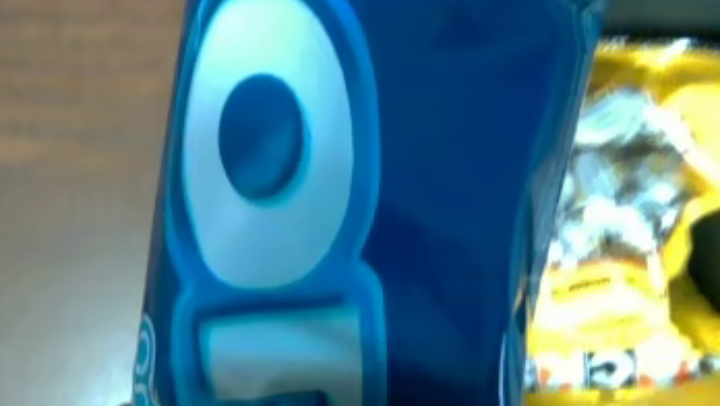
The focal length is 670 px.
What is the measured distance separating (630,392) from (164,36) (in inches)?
9.24

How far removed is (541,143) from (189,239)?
0.123 feet

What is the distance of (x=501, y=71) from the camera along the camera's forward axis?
6.9 cm

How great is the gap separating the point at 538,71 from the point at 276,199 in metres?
0.030

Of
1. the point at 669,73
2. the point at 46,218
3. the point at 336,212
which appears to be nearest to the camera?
the point at 336,212

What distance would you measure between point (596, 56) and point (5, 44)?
0.792 feet

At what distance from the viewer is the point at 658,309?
0.830 feet

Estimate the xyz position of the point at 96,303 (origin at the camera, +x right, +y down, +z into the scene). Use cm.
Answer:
(-11.6, 4.4, 28.7)

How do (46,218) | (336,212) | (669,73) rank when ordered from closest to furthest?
(336,212) < (669,73) < (46,218)

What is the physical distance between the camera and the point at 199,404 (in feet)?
0.219

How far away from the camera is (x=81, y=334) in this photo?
0.288 meters

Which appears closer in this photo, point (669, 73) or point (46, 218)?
point (669, 73)

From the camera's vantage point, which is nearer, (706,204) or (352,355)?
(352,355)

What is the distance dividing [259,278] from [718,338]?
0.237 metres

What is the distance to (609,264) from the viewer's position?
0.254m

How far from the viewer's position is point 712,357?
252mm

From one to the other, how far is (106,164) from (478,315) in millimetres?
247

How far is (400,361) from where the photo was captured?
0.067 meters

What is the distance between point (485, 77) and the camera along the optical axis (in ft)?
0.226

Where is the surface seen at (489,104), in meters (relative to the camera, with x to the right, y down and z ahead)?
(0.013, -0.010, 0.069)

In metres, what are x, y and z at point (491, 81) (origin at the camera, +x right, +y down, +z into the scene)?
(0.013, -0.012, 0.069)

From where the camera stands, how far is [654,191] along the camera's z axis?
0.254 meters

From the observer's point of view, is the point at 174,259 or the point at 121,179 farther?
the point at 121,179
